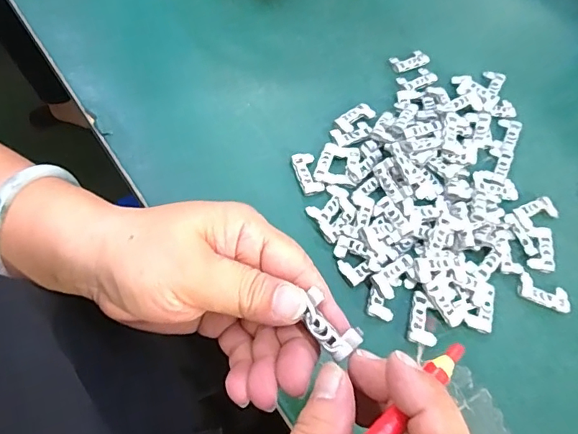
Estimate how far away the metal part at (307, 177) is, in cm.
33.1
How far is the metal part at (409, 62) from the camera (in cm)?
38.6
